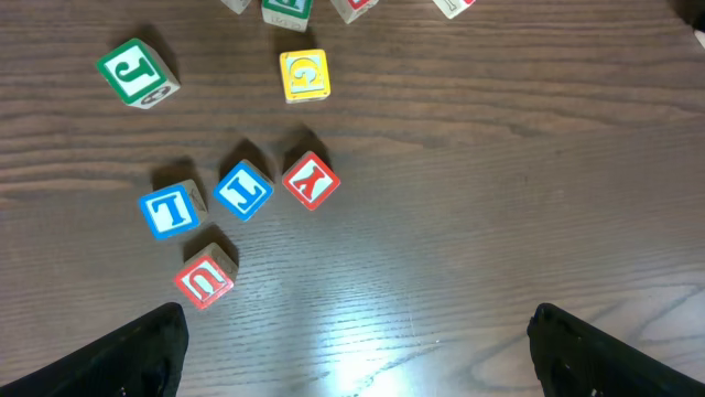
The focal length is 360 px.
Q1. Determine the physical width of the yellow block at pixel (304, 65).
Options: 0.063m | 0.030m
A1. 0.030m

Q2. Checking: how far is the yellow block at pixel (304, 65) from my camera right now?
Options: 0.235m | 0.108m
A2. 0.235m

